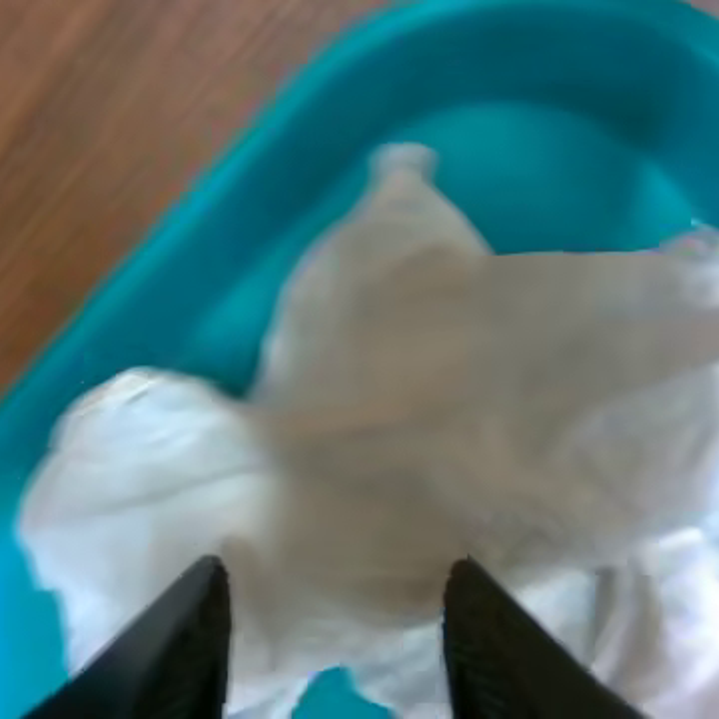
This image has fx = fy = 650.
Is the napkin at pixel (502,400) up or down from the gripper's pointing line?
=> up
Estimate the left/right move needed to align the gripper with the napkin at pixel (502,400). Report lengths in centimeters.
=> 2.6 right
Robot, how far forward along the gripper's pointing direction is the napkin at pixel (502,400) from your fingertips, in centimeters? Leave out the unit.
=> 1.8
